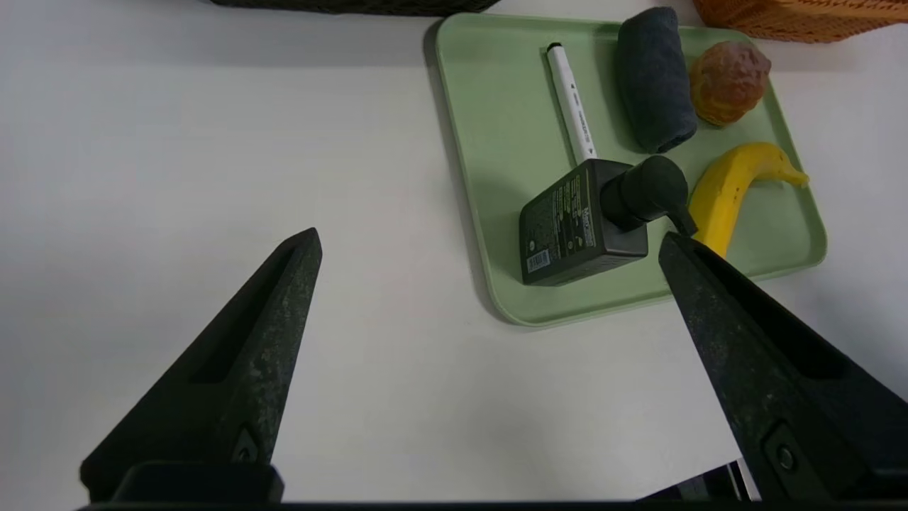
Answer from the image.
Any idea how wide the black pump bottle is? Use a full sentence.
The width of the black pump bottle is 67 millimetres.
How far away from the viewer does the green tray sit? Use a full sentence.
The green tray has a depth from the camera of 381 millimetres.
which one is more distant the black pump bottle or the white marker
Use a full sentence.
When the black pump bottle and the white marker are compared by camera distance, the farther is the white marker.
